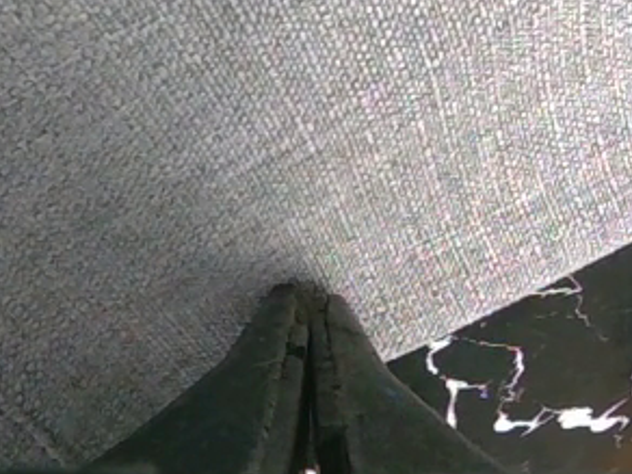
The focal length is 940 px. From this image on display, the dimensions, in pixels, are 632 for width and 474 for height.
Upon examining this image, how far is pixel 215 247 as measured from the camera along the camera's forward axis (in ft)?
0.420

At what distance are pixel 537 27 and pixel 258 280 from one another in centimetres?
5.3

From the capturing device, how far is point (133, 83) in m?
0.106

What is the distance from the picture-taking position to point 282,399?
9.9cm

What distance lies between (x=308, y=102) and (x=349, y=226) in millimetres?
25

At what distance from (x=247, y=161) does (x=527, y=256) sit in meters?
0.060

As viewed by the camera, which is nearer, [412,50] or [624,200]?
[412,50]

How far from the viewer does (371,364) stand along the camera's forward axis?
0.352 feet

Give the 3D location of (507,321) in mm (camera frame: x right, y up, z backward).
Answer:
(38, -17, -189)

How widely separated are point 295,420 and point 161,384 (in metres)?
0.056

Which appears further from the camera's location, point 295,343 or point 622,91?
point 622,91

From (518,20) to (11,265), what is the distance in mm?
72

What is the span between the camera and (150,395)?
0.143 m

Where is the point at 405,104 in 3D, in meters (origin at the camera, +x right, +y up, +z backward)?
(0.012, 0.018, -0.124)

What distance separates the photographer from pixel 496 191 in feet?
0.472

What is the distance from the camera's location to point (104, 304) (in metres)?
0.127

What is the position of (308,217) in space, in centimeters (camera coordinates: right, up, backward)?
(-0.1, 0.3, -13.1)

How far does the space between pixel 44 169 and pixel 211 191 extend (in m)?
0.022

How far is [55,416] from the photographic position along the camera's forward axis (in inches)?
5.41

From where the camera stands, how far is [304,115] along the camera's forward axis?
0.119 m
